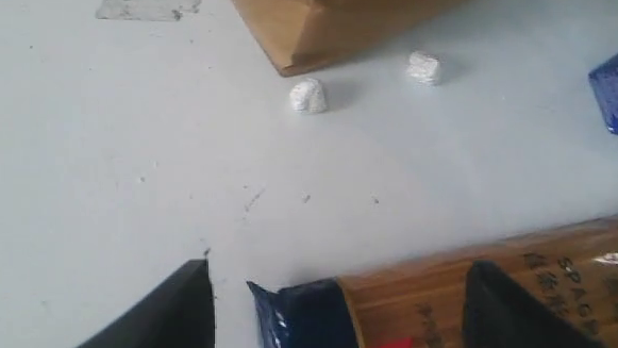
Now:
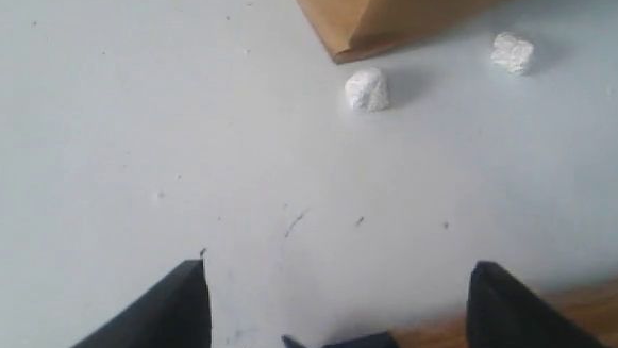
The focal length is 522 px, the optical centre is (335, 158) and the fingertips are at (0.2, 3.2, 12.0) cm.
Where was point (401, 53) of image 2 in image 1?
[335, 68]
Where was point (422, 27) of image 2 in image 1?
[349, 47]
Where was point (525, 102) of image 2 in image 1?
[436, 106]
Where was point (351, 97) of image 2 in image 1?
[295, 102]
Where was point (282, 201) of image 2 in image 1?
[241, 184]
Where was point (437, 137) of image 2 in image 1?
[366, 133]
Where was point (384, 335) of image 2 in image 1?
[329, 280]
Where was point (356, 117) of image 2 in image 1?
[299, 118]
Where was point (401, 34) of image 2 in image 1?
[332, 53]
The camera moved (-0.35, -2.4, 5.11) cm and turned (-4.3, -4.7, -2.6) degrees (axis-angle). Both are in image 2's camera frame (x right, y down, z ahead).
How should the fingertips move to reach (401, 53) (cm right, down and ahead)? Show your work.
In image 1: (335, 68)
Lens distortion: small
Without the rotation = (335, 68) rotated by (4.3, 4.7, 2.6) degrees = (383, 28)
Shift in y = 28 - 53 = -25 px
Pixels from centre = 28 - 158 = -130 px
Depth = (focal length * move down - pixels from centre * move ahead) / shift = (522 * (-2.4) - (-130) * 5.11) / (-25) = (-1252.8 - (-664.3)) / (-25) = -588.5 / (-25) = 23.5 cm
Right of the camera = (x - centre x) * depth / focal length = (401 - 335) * 23.5 / 522 = 3.0 cm
Down from the camera = (y - centre y) * depth / focal length = (53 - 158) * 23.5 / 522 = -4.7 cm
Offset = (right, down, depth) - fingertips = (3.0, -4.7, 23.5) - (0.2, 3.2, 12.0) = (2.8, -7.9, 11.5) cm
Would the fingertips close on that exact spot? no
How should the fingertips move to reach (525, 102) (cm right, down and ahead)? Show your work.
In image 1: (436, 106)
Lens distortion: small
Without the rotation = (436, 106) rotated by (4.3, 4.7, 2.6) degrees = (486, 70)
Shift in x = 486 - 525 = -39 px
Pixels from centre = 486 - 335 = 151 px
Depth = (focal length * move right - pixels from centre * move ahead) / shift = (522 * (-0.35) - 151 * 5.11) / (-39) = (-182.7 - 771.61) / (-39) = -954.31 / (-39) = 24.5 cm
Right of the camera = (x - centre x) * depth / focal length = (525 - 335) * 24.5 / 522 = 8.9 cm
Down from the camera = (y - centre y) * depth / focal length = (102 - 158) * 24.5 / 522 = -2.6 cm
Offset = (right, down, depth) - fingertips = (8.9, -2.6, 24.5) - (0.2, 3.2, 12.0) = (8.7, -5.8, 12.5) cm
Would the fingertips close on that exact spot? no
